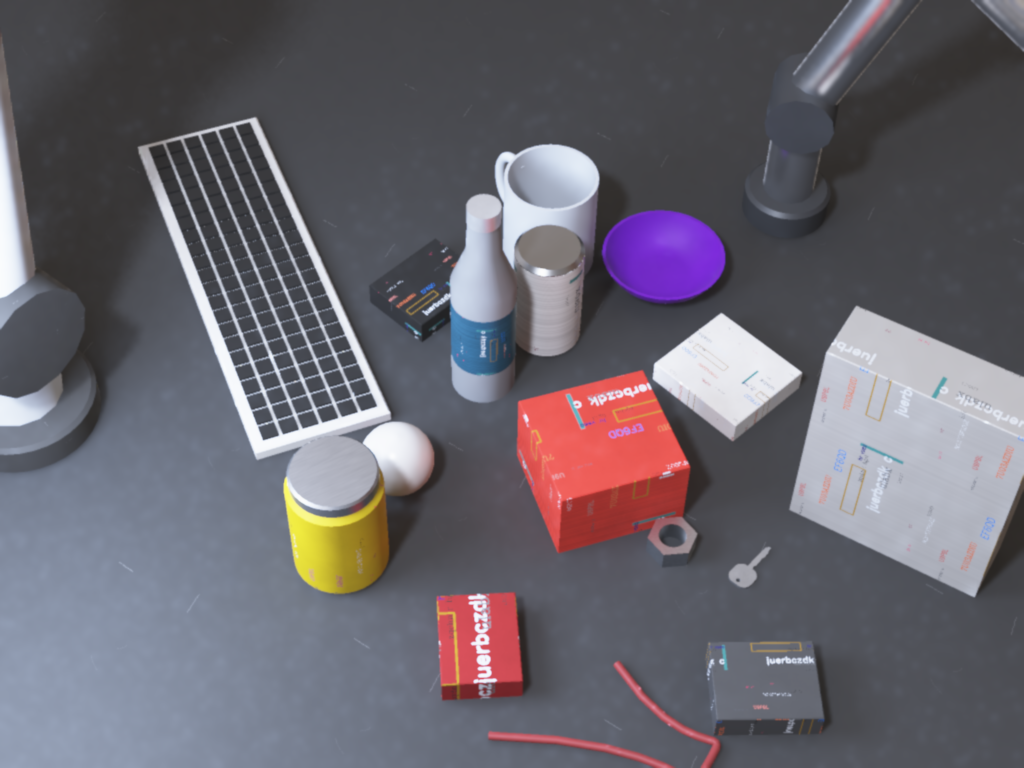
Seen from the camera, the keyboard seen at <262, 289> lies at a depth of 1.74m.
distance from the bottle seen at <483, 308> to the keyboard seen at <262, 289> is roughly 0.28m
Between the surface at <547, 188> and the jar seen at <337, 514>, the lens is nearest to the jar seen at <337, 514>.
